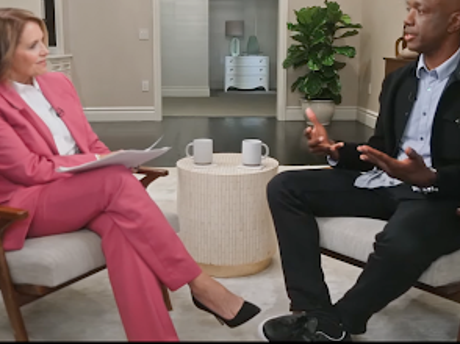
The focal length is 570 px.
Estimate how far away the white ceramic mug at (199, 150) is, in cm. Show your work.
Endpoints: (185, 151), (212, 151)
Real span: about 11.6 cm
Span in the image = 212 - 185 = 27 px
Depth = focal length * real span / span in the image = 570 * 11.6 / 27 = 244.9 cm
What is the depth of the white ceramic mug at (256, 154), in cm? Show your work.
Endpoints: (241, 152), (269, 152)
Real span: about 11.7 cm
Span in the image = 269 - 241 = 28 px
Depth = focal length * real span / span in the image = 570 * 11.7 / 28 = 238.2 cm
